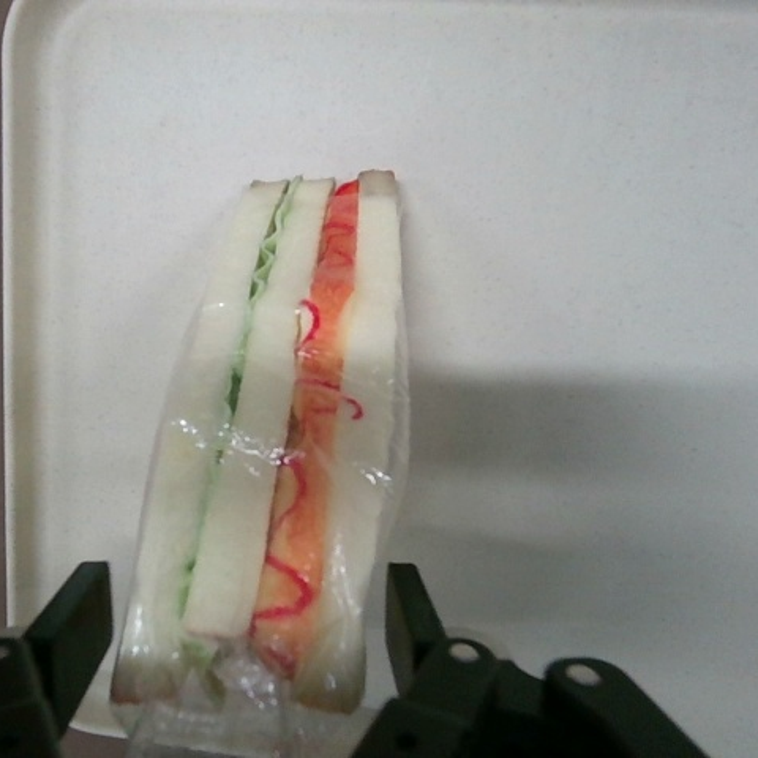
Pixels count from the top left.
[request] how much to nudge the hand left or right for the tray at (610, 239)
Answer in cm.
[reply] right: 11 cm
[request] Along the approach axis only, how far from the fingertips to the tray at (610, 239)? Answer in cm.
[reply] 4 cm
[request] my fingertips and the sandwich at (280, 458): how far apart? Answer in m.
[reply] 0.05 m
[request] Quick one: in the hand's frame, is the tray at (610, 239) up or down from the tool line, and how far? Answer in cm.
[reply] up: 9 cm
